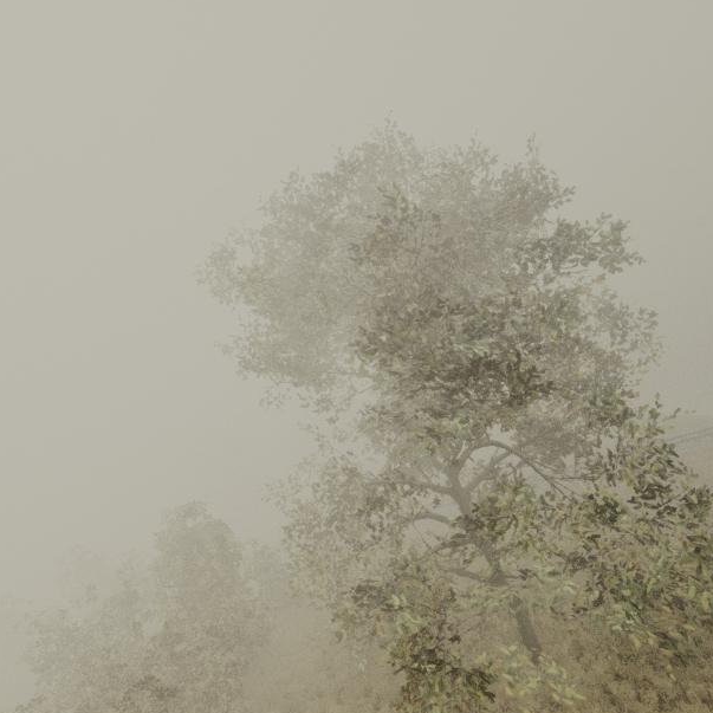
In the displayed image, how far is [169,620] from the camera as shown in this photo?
42.0 feet

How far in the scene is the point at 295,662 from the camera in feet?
52.6

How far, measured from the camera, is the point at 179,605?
13.9m

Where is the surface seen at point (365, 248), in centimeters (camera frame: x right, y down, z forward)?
(19, -225, 780)

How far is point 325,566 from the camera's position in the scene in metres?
12.3

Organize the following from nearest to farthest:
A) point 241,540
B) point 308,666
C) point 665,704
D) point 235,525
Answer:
point 665,704 → point 308,666 → point 241,540 → point 235,525

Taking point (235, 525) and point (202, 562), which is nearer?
point (202, 562)

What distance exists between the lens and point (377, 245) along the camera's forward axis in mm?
7790

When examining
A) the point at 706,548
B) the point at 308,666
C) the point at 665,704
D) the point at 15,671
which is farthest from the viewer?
the point at 15,671

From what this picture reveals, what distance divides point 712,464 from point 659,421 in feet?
57.8

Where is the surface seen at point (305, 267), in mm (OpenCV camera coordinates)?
(-1632, -2874, 12067)

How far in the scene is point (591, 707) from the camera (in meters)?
8.95

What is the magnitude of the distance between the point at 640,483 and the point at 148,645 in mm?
14897

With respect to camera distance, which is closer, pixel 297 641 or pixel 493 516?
pixel 493 516

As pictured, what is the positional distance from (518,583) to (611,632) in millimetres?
8158

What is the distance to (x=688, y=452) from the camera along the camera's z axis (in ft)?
80.1

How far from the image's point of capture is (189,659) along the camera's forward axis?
13047 mm

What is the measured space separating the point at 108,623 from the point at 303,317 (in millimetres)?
16285

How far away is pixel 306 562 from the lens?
12.5 metres

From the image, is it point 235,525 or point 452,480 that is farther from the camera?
point 235,525

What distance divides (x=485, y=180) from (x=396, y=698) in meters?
16.9
